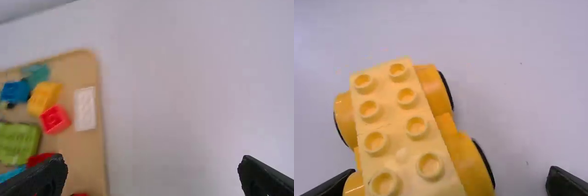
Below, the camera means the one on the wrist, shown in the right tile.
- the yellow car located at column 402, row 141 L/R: Left
